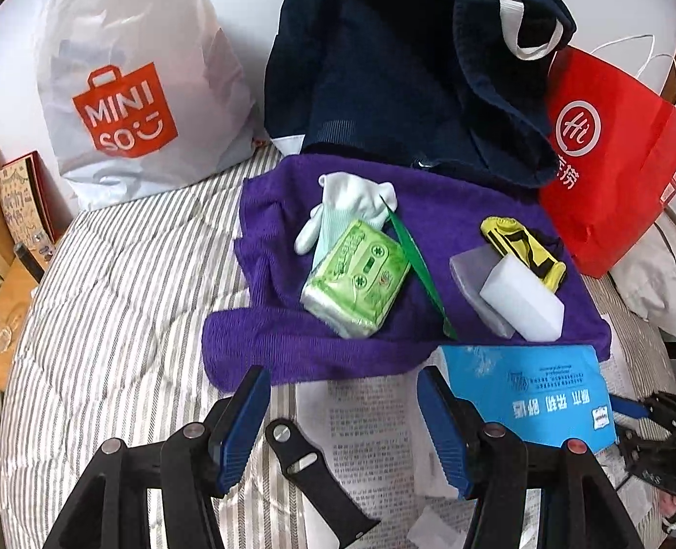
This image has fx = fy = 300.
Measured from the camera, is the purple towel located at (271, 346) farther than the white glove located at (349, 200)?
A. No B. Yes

A

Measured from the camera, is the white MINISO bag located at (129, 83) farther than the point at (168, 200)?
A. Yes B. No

B

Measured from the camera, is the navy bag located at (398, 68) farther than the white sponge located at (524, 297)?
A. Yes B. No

A

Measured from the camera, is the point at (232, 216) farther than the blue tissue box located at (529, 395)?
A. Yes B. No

A

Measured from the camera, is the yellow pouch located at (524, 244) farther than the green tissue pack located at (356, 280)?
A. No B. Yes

B

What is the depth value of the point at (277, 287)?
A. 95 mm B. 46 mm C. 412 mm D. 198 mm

D

